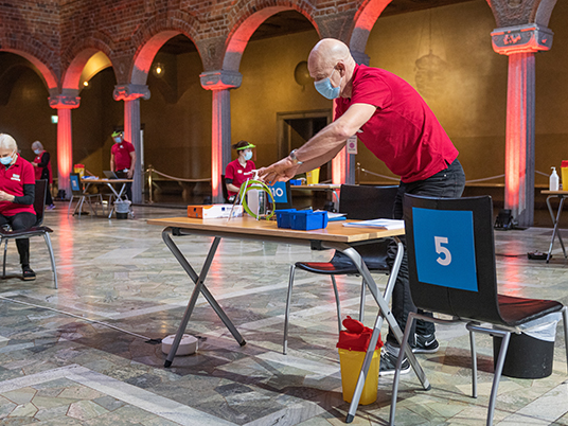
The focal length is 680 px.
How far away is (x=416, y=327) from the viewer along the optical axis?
3.34m

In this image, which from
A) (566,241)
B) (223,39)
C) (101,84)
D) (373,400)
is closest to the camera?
(373,400)

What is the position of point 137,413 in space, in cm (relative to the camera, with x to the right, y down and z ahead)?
(-55, 76, 254)

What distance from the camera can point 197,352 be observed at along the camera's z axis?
3368mm

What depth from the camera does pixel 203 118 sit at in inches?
718

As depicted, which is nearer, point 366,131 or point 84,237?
point 366,131

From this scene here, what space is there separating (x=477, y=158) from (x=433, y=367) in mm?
11043

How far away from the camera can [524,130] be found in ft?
29.6

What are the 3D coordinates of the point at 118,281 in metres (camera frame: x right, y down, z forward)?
(-1.32, 0.54, 5.35)

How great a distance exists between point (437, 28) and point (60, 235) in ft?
28.9

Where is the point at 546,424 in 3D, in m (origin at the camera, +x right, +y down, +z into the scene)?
(0.94, 0.76, 2.46)

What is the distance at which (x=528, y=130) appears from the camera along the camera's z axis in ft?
29.7

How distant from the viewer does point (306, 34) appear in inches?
627

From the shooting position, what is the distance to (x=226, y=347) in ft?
11.4

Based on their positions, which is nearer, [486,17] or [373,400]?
[373,400]

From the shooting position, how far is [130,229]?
9.58 meters

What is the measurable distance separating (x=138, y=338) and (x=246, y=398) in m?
1.12

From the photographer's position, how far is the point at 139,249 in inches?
288

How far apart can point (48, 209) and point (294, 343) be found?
11456mm

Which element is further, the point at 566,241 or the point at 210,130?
the point at 210,130

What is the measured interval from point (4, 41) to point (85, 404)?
1545cm

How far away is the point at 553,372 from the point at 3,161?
4.24 metres

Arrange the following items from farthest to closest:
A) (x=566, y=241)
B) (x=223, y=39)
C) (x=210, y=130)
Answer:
1. (x=210, y=130)
2. (x=223, y=39)
3. (x=566, y=241)
